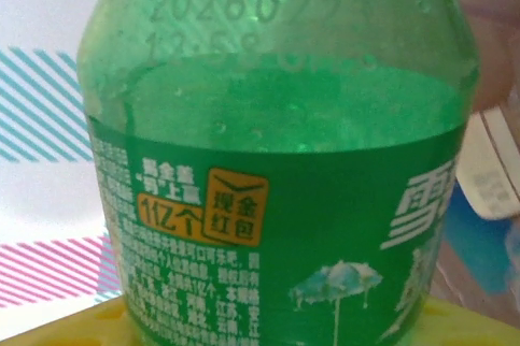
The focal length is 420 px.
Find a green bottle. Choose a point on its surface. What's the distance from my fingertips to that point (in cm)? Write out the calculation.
Where the fingertips would meet: at (267, 313), depth: about 9.3 cm
Green bottle: at (277, 217), depth: about 5.3 cm
Forward = object depth - fingertip depth = 5.3 - 9.3 = -4.0 cm
Right of the fingertips: about 0.1 cm
Down from the fingertips: about -2.7 cm
Straight-line distance = sqrt(forward^2 + right^2 + down^2) = sqrt((-4.0)^2 + 0.1^2 + (-2.7)^2) = 4.8 cm
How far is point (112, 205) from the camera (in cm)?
6.3
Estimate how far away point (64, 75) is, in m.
0.267
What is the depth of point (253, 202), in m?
0.052
